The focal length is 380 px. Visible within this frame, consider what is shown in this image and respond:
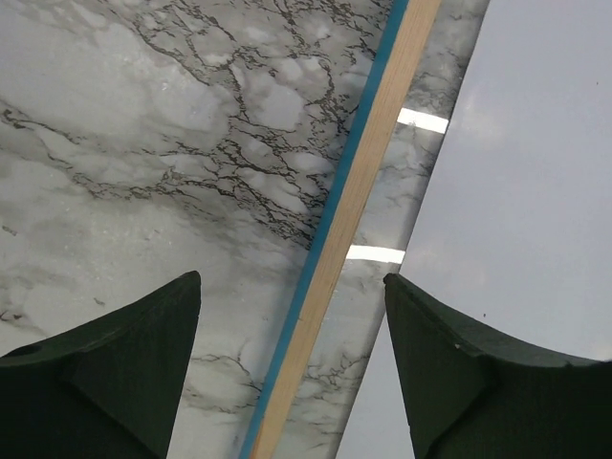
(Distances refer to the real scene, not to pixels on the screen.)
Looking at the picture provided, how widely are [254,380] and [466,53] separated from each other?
222 mm

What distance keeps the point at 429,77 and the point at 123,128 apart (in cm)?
15.3

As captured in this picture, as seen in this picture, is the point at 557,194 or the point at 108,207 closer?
the point at 108,207

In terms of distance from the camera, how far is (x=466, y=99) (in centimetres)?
19.9

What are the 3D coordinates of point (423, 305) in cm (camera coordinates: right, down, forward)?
(3.2, 2.0, 10.6)

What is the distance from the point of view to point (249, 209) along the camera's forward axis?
19.8 centimetres

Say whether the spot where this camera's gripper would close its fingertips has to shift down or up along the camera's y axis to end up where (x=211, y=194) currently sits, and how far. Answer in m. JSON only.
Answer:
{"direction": "up", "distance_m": 0.039}

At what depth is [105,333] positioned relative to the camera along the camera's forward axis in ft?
0.285

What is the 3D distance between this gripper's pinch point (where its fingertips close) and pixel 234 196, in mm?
67

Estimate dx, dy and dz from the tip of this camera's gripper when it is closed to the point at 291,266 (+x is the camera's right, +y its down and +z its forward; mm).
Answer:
(-3, -1, 64)

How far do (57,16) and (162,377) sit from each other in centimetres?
15.4

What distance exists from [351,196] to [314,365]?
0.387 ft

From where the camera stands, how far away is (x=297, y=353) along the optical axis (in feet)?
0.696

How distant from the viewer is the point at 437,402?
8.9 centimetres

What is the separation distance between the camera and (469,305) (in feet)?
0.808

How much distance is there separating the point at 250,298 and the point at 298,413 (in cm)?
9.5

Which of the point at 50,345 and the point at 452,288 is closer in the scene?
the point at 50,345

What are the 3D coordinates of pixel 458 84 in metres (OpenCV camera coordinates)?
(0.078, -0.078, 0.195)

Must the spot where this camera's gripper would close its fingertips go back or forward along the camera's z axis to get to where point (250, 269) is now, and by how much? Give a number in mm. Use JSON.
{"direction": "forward", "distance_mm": 60}

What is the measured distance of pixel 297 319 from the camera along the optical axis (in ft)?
0.673

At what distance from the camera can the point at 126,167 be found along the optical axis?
0.180 metres

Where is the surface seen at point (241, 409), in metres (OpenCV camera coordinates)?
(-0.044, 0.114, 0.242)

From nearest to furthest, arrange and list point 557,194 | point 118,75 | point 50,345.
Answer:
point 50,345 → point 118,75 → point 557,194

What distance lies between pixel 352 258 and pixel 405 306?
102mm

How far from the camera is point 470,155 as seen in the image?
21.0 centimetres

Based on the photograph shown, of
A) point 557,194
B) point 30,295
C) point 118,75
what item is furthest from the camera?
point 557,194

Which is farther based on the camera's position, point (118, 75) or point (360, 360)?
point (360, 360)
